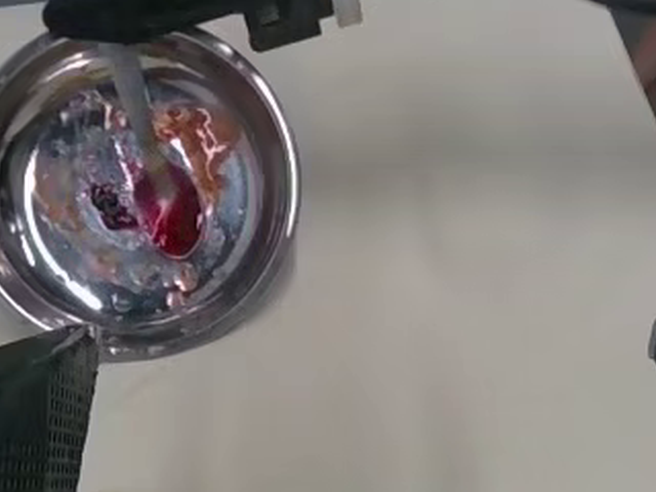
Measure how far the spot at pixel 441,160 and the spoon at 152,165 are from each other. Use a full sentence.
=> Going straight from the spot at pixel 441,160 to the spoon at 152,165 covers 150 millimeters.
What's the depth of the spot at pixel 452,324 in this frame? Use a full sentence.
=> The spot at pixel 452,324 sits 321 millimeters from the camera.
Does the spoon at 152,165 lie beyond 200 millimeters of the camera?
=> Yes
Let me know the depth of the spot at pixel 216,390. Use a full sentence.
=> The spot at pixel 216,390 appears at a camera distance of 308 millimeters.
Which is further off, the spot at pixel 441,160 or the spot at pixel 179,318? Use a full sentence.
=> Comparing the spot at pixel 441,160 with the spot at pixel 179,318, the object at greater depth is the spot at pixel 441,160.
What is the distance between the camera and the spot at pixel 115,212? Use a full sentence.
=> The distance from the camera to the spot at pixel 115,212 is 331 millimeters.
